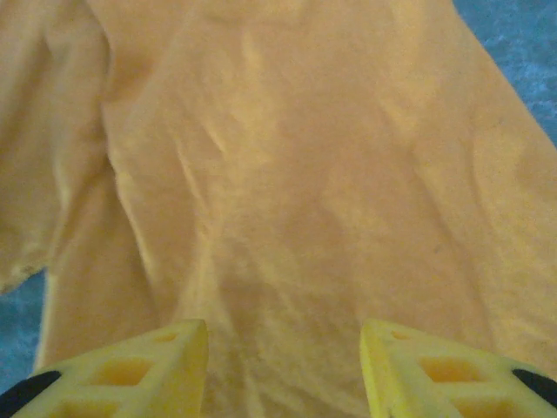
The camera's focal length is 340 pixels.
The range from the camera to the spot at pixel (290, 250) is 137 mm.
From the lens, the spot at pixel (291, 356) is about 123 mm away.
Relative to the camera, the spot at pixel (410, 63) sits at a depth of 147 mm.
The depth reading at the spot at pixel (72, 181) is 158 mm.
